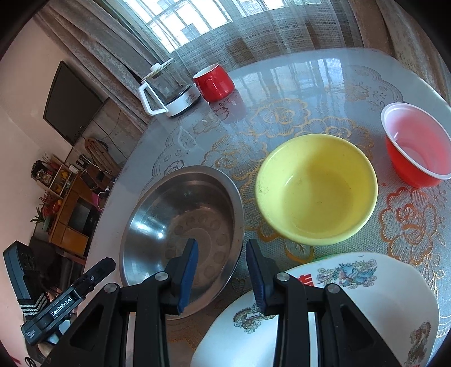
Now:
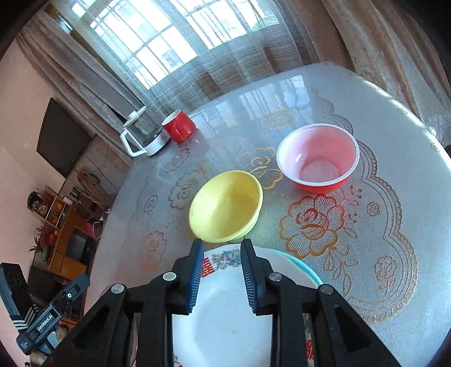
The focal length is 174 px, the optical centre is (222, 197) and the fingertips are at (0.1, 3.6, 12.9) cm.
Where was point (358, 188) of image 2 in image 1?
[443, 189]
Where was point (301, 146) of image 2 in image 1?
[395, 124]
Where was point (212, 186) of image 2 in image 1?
[287, 152]
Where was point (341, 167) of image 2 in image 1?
[430, 161]
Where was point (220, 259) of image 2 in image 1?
[331, 277]
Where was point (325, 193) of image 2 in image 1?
[420, 187]
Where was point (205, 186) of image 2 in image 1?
[276, 149]
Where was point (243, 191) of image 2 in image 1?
[329, 166]
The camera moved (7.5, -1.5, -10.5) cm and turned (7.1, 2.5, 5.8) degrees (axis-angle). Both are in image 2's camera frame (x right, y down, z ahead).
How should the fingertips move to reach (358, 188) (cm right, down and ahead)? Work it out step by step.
Match in image 1: (443, 189)
Lens distortion: too large to triangulate
Estimated depth ~ 18.6 cm
Right of the camera ~ 19.1 cm
Down from the camera ~ -1.2 cm
Offset = (right, down, depth) - fingertips = (19.1, -1.2, 18.6) - (0.1, 3.6, 12.9) = (19.0, -4.8, 5.7) cm
Would closing now pinch that exact spot? no
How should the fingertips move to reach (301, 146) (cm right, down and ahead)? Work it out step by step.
Match in image 1: (395, 124)
Lens distortion: too large to triangulate
Estimated depth ~ 23.7 cm
Right of the camera ~ 12.1 cm
Down from the camera ~ -7.8 cm
Offset = (right, down, depth) - fingertips = (12.1, -7.8, 23.7) - (0.1, 3.6, 12.9) = (12.0, -11.4, 10.8) cm
Would closing now pinch that exact spot? no
